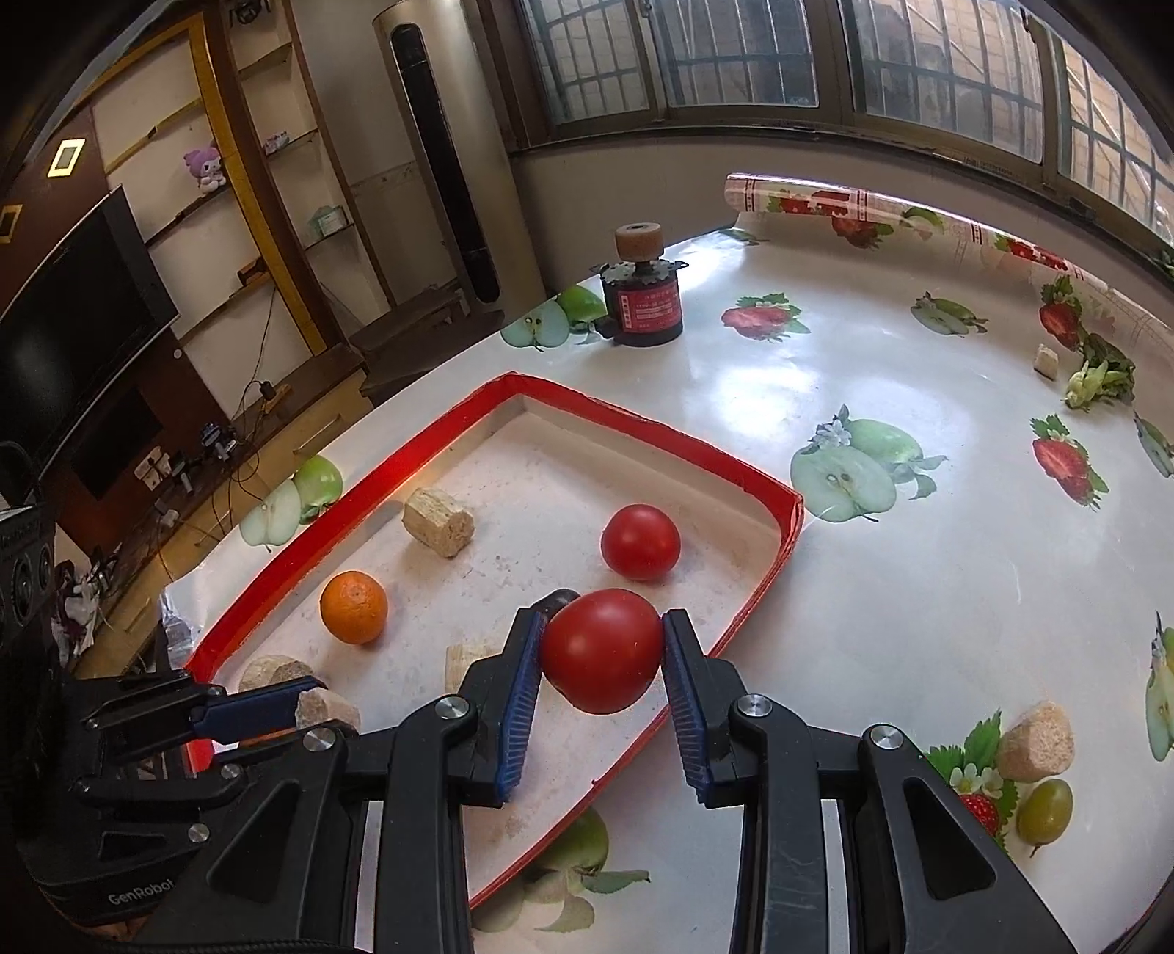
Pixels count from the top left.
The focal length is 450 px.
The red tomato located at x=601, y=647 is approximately 3 cm in width.
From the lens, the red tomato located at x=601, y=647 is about 10 cm away.
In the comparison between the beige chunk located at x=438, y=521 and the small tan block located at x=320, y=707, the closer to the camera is the small tan block.
